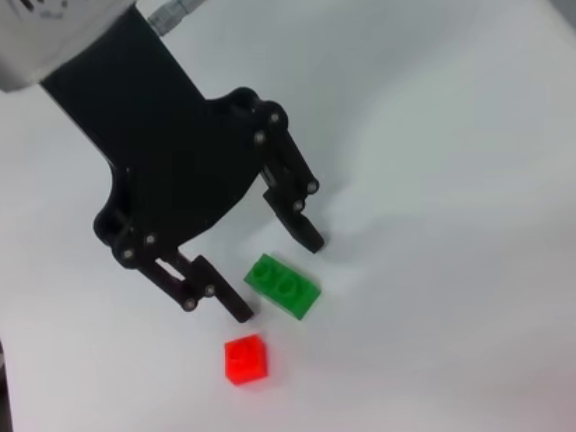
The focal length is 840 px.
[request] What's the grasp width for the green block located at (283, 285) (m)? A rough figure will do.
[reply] 0.02 meters
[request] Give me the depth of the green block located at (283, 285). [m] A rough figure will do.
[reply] 0.37 meters
